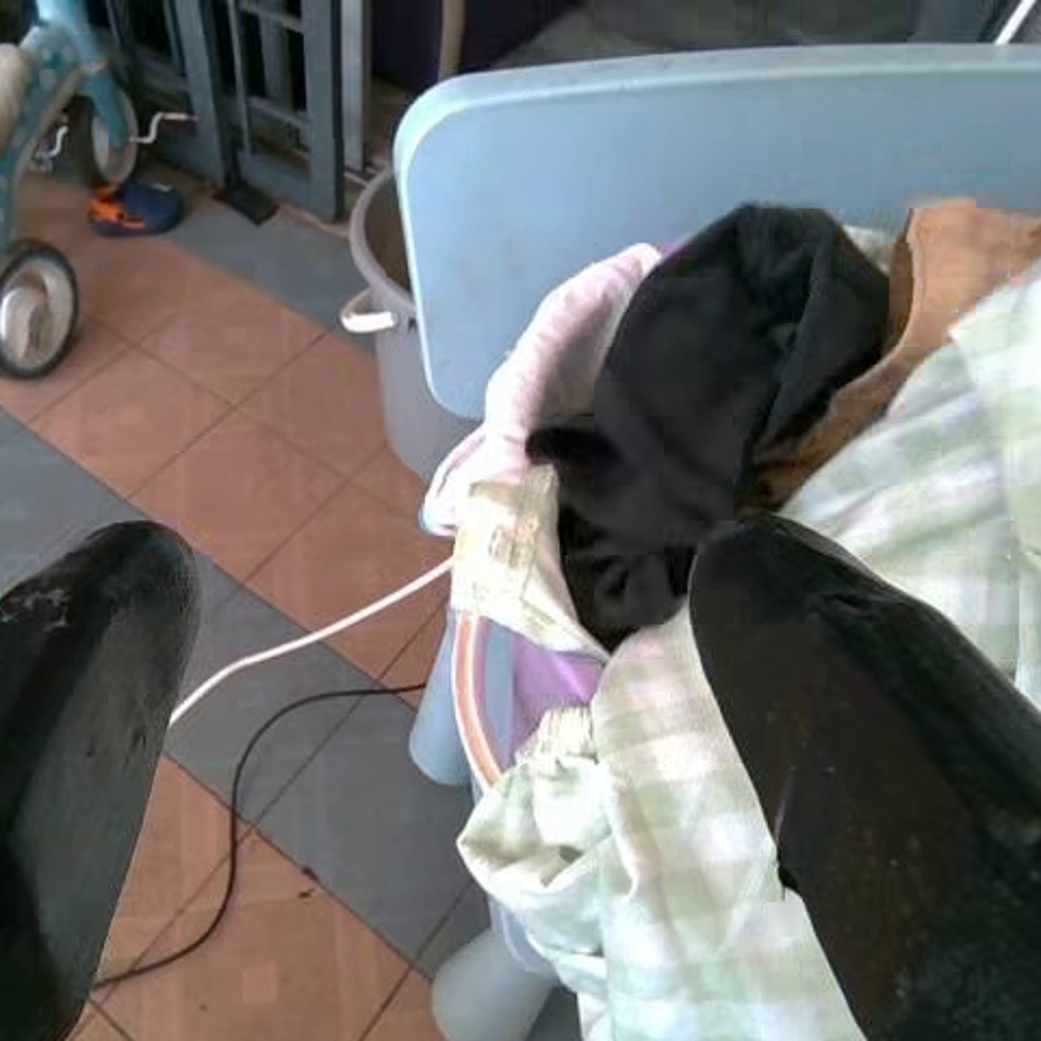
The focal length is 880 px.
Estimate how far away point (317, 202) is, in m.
1.292
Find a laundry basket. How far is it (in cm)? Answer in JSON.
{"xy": [382, 259], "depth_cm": 87.8}
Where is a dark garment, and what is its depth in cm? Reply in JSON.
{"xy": [740, 337], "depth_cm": 28.7}
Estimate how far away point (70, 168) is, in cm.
130.0
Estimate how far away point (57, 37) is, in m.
1.127
